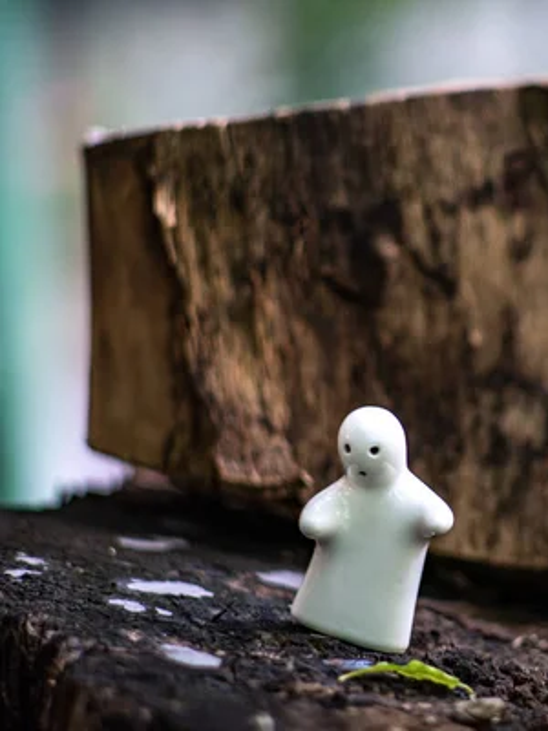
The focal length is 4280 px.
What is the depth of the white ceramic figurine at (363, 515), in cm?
150.5
